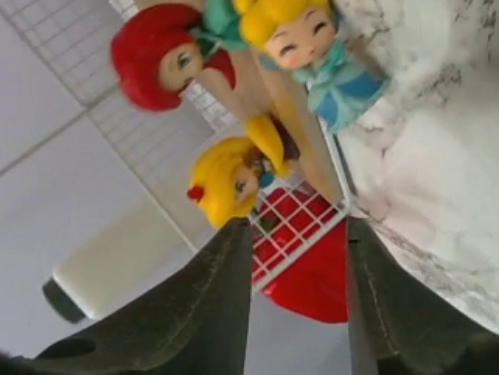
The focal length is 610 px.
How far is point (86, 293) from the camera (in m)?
0.385
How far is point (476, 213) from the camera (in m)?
0.221
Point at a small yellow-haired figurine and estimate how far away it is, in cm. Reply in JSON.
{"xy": [229, 176], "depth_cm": 28.9}
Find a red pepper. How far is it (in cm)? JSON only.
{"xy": [308, 290], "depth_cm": 38.4}
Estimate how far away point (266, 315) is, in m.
0.651
